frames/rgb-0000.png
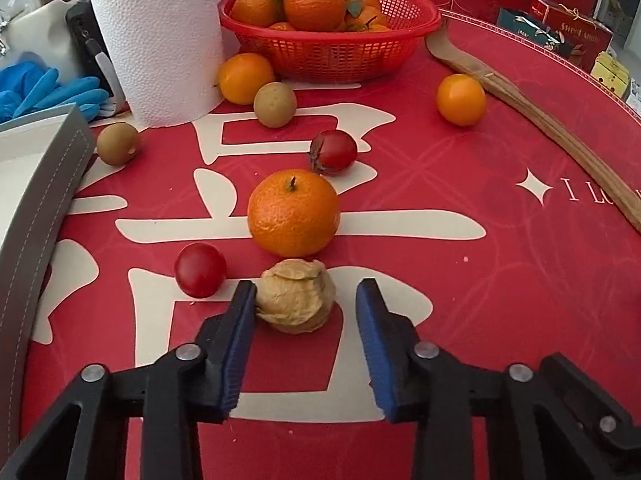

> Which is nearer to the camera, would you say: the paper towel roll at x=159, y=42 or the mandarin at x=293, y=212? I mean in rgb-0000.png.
The mandarin
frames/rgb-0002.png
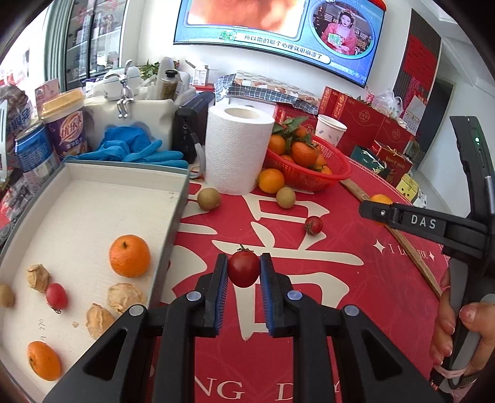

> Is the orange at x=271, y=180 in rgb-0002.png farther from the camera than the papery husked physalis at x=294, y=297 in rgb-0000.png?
Yes
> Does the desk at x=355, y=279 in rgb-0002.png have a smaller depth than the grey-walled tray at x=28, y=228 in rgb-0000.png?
No
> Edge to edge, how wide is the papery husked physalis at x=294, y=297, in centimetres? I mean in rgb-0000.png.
2.7 centimeters
